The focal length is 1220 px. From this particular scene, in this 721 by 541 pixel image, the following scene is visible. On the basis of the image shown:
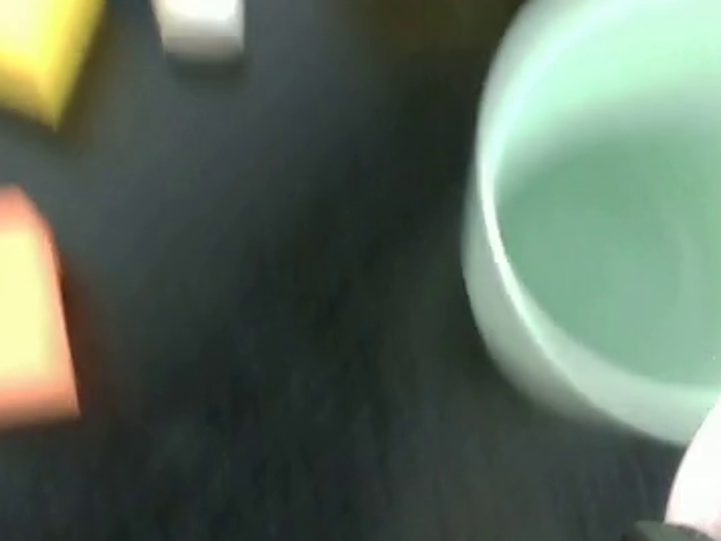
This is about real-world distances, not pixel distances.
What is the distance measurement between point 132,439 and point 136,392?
0.011 metres

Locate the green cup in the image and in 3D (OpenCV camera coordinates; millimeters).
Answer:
[687,233], at (78, -9, 302)

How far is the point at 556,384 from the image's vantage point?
0.266m

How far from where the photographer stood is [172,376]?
0.976 ft

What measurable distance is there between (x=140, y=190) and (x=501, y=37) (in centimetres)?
10.1

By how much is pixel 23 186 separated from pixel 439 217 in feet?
0.346

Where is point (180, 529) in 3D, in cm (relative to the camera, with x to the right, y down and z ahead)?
(-4.3, 6.2, 28.8)

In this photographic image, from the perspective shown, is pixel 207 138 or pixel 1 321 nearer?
pixel 1 321

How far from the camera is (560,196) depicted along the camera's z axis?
306 mm

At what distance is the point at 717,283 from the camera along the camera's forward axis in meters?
0.296

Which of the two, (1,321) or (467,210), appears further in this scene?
(467,210)

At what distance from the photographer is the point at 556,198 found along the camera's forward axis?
1.005ft

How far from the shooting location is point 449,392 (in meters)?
0.301

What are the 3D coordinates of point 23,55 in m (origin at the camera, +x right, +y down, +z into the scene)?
(-0.078, -0.050, 0.280)

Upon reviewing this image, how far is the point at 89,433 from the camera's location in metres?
0.293

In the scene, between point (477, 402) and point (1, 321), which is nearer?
point (1, 321)

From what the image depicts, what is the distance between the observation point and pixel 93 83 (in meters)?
0.316
